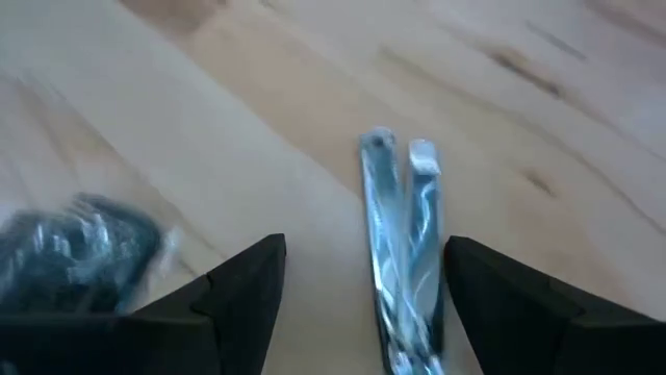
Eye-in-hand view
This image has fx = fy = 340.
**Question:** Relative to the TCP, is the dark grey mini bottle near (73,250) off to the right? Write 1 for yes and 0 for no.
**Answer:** 0

